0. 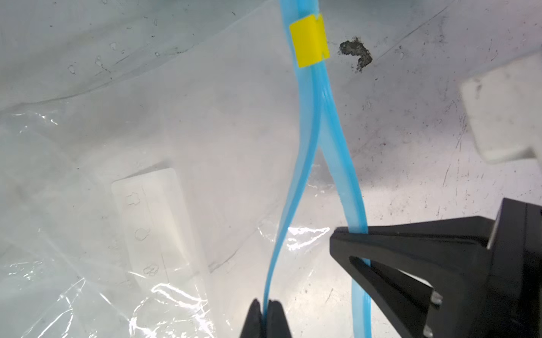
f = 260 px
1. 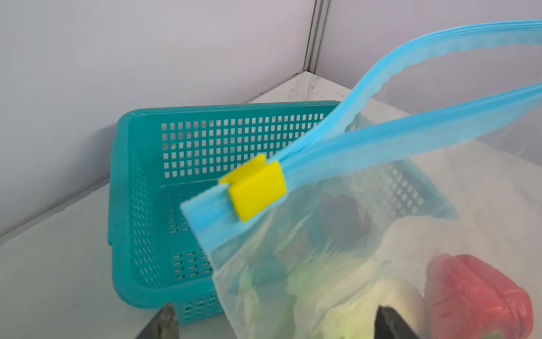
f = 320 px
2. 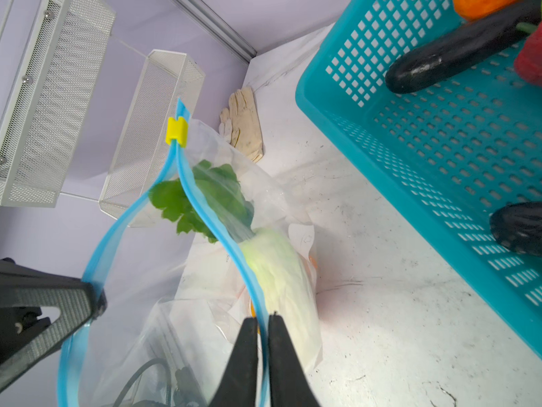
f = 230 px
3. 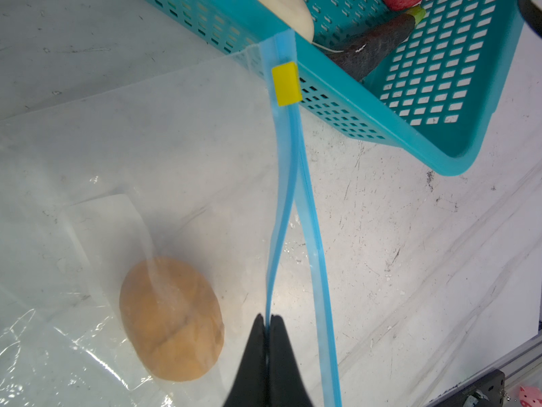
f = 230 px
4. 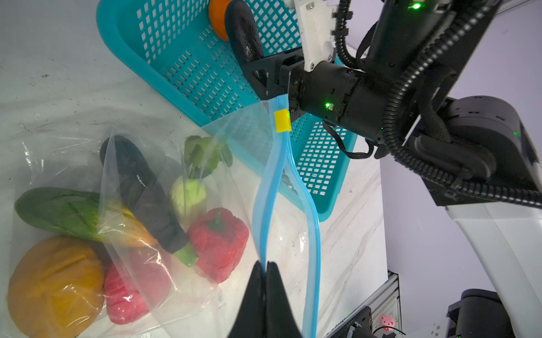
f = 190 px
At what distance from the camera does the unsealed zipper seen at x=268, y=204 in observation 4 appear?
about 95mm

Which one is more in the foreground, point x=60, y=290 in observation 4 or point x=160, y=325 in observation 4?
point x=60, y=290 in observation 4

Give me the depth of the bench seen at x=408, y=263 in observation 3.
about 313mm

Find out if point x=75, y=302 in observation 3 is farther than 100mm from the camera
yes

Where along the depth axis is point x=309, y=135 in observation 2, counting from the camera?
about 403mm

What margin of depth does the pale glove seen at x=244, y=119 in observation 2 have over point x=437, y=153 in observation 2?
about 298mm

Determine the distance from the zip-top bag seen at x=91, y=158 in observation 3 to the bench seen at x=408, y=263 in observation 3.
about 367mm

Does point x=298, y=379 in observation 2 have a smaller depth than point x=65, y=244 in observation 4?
yes

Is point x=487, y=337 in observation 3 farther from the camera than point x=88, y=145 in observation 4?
yes

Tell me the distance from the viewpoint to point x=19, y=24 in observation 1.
about 319mm

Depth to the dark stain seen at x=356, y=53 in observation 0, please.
about 228mm

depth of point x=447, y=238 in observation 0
about 123mm

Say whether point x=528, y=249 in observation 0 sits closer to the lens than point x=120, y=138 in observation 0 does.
yes

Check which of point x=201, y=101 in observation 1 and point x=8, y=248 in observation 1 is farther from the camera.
point x=201, y=101 in observation 1

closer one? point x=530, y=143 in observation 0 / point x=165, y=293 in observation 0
point x=530, y=143 in observation 0

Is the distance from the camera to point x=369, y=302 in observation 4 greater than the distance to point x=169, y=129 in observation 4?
yes

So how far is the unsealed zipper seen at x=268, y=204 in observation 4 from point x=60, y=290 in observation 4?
about 196mm

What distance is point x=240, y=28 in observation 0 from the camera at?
about 207mm

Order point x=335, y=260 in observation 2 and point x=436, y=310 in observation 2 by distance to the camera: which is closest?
point x=436, y=310 in observation 2

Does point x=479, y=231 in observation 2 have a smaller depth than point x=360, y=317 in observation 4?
yes

